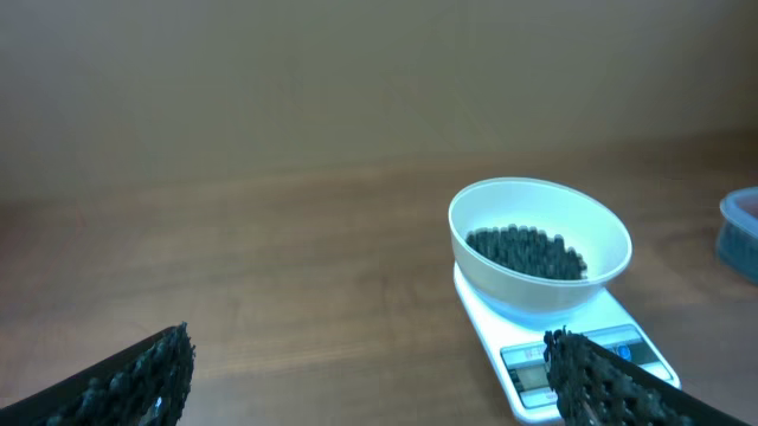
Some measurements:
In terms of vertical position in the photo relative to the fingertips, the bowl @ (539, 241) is further up.
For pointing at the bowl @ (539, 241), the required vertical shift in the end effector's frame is down.
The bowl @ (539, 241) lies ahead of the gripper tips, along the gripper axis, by 30 cm.
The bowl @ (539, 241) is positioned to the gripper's right.
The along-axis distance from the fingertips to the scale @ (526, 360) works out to 18 cm.
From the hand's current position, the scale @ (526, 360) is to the right.
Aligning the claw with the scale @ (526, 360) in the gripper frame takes 13 cm right and 20 cm down.
